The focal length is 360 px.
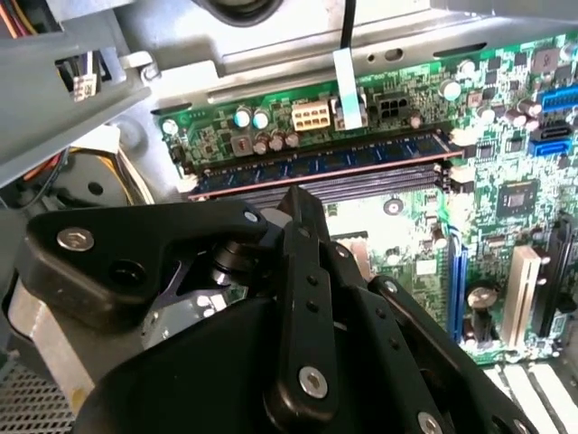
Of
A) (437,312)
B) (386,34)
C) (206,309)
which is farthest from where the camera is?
(437,312)

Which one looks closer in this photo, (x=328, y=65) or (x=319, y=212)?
(x=319, y=212)

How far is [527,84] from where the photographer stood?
0.581ft

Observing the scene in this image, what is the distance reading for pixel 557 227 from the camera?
0.21 m

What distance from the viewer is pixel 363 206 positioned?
0.720 feet

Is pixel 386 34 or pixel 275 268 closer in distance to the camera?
pixel 275 268

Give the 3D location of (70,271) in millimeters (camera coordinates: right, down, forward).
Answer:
(-39, 10, 63)

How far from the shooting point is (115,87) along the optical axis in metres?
0.17

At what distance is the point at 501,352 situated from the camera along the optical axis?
0.927ft

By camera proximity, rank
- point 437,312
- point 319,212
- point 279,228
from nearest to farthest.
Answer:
1. point 279,228
2. point 319,212
3. point 437,312

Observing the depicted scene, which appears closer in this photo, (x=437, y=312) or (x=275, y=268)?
(x=275, y=268)

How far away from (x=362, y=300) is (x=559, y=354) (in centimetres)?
28.0

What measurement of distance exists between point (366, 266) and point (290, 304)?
0.560 ft

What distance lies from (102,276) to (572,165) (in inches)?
9.36

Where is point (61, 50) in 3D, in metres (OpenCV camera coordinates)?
(-0.087, -0.064, 0.135)

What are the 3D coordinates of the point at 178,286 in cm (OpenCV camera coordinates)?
(-3.0, 1.9, 9.7)

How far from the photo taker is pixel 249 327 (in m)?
0.08

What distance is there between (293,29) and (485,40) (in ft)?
0.31

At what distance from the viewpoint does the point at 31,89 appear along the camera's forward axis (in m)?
0.12

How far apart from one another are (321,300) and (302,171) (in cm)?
10.2

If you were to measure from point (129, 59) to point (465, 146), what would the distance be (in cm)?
17.1

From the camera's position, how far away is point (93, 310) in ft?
0.21

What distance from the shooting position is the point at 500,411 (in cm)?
7.9
